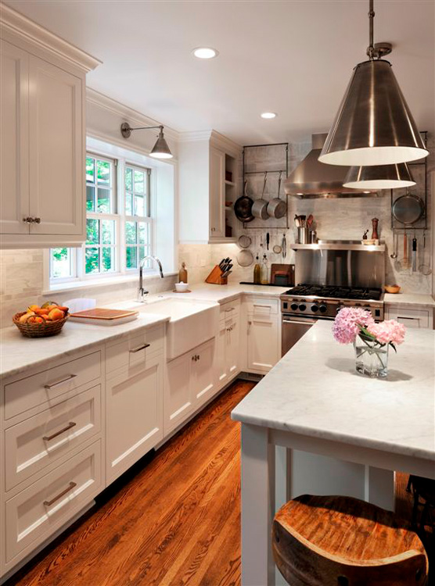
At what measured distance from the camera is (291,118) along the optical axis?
393cm

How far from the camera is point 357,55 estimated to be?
2576 mm

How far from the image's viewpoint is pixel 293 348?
2.29 m

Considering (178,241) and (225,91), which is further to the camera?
(178,241)

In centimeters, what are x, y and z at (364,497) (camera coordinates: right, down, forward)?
(55, 77, 166)

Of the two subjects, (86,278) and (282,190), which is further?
(282,190)

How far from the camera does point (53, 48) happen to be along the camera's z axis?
236 centimetres

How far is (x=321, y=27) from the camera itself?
226 cm

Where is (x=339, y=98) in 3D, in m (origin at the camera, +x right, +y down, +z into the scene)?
(0.92, -1.47, 3.35)

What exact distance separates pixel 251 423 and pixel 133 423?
1.53 metres

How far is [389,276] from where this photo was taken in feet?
15.0

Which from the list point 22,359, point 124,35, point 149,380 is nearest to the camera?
point 22,359

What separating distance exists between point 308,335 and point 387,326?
2.85ft

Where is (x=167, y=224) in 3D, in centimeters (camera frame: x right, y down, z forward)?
(-51, -70, 452)

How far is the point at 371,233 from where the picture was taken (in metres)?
4.61

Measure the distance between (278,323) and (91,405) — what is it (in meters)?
2.47

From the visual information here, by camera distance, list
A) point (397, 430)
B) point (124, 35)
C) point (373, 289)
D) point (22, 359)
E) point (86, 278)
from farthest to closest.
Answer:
point (373, 289) > point (86, 278) > point (124, 35) > point (22, 359) > point (397, 430)

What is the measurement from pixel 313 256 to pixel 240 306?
3.32 ft

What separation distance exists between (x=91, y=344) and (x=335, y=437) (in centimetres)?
141

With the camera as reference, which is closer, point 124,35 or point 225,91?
point 124,35

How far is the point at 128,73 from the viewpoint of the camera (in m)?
2.84

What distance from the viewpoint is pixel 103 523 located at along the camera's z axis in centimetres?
235

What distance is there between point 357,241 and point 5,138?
3505 millimetres
